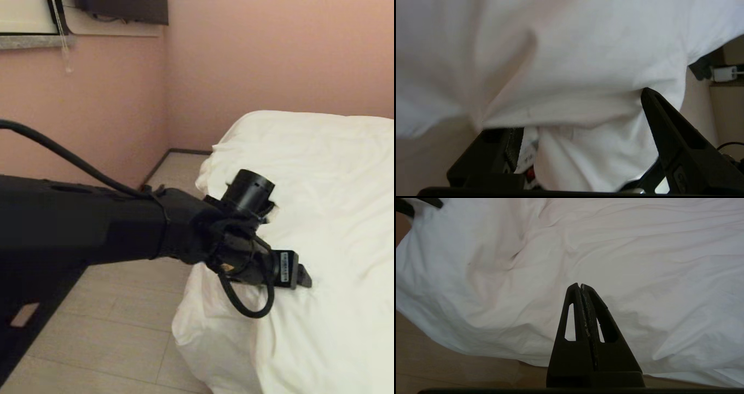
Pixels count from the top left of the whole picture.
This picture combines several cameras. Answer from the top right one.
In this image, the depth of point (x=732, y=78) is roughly 120.0 cm.
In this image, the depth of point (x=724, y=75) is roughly 123.0 cm.
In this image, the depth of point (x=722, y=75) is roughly 124.1 cm.
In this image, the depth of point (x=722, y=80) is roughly 124.1 cm.
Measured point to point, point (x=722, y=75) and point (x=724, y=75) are 1.4 cm apart.
